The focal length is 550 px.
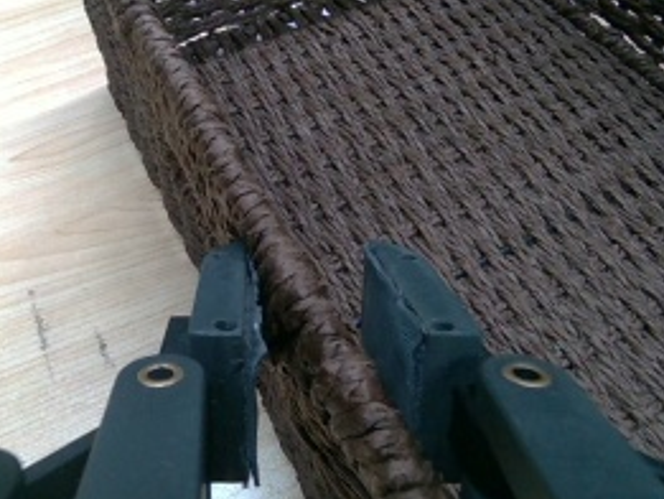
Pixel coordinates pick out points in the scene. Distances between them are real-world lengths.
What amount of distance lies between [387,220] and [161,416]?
180 millimetres

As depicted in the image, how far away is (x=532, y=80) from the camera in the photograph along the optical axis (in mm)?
288

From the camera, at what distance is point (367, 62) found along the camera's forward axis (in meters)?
0.290

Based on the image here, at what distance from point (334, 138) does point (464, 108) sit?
0.065 metres

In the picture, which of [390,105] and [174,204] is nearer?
[174,204]

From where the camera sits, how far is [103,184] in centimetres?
24.9

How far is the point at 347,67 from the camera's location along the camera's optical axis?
0.286 metres

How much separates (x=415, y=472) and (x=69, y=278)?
190mm

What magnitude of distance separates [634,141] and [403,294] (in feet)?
0.733

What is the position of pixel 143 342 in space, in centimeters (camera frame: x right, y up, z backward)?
(-7.3, -3.6, -20.5)

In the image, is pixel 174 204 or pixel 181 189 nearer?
pixel 181 189

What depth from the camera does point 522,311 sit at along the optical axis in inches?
8.41

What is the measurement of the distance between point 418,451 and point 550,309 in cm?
15.6

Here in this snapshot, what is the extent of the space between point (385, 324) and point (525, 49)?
0.836ft

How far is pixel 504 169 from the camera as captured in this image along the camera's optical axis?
0.833 ft

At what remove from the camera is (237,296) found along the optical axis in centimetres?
8.4

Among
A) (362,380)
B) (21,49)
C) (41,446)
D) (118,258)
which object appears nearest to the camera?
(362,380)

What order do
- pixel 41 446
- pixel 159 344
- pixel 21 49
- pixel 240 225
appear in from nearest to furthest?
pixel 240 225 → pixel 41 446 → pixel 159 344 → pixel 21 49

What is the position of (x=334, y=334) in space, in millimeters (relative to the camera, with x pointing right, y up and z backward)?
(0, -13, -85)

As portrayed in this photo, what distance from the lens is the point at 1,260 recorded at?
0.724 feet

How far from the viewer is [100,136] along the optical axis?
26.7cm

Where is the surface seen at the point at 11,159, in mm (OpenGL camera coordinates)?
(-159, 45, -255)
